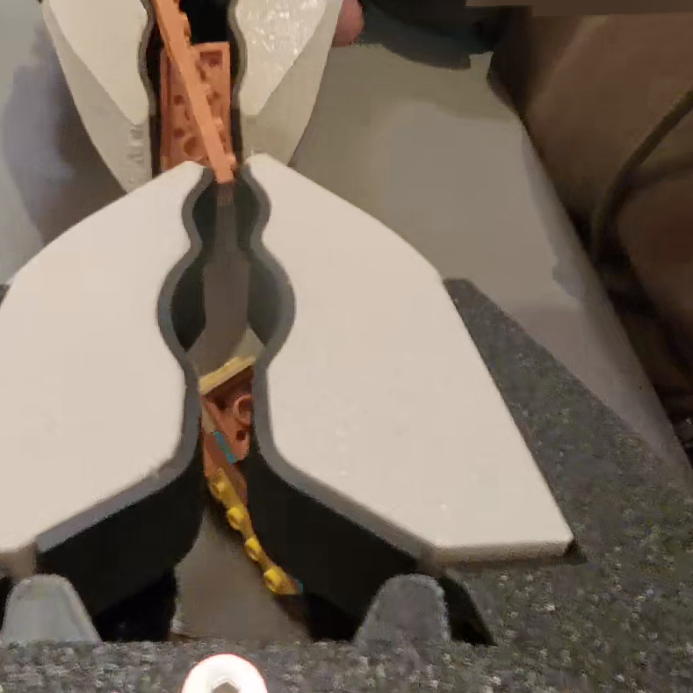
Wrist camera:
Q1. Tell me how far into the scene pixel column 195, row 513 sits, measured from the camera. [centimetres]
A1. 7.8 cm

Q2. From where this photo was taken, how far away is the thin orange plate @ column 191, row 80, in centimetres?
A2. 13.7 cm

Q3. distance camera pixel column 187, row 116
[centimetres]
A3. 14.0 cm

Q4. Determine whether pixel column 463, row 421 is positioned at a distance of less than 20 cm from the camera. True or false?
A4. true

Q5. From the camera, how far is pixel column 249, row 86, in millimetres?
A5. 145 mm

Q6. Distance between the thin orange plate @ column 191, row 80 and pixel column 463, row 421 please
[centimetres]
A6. 9.5 cm

